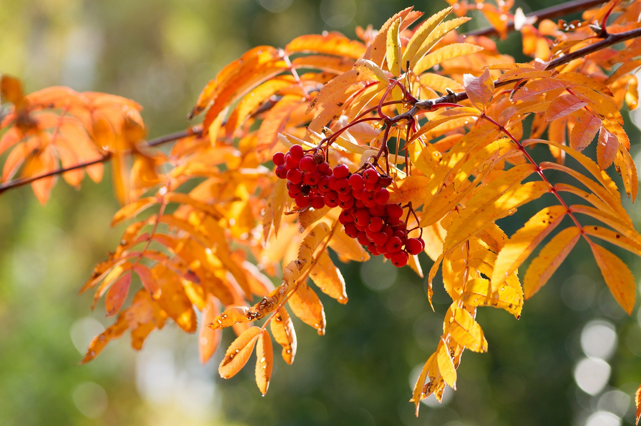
Q: distance from camera to the autumn leaf at <549, 260> (centimetres)? Leave out the unit.
A: 34.8
Q: Give an estimate of the distance between the yellow leaf at <491, 210> and the autumn leaf at <549, 260>. [centimetres] Leave out the unit.
A: 3.7
Q: From this photo, how wide is the yellow leaf at <491, 210> (centimetres)? Leave out the unit.
A: 1.6
Q: Length of the yellow leaf at <491, 210> (centimetres)? Leave out the unit.
A: 5.6
Q: What's the 3D distance the yellow-orange leaflet at <525, 243> to the berry cluster at <351, 200> (centimetres)? Leave out the unit.
A: 9.2
Q: Which is bigger, really: the yellow-orange leaflet at <525, 243> or the berry cluster at <351, 200>?
A: berry cluster
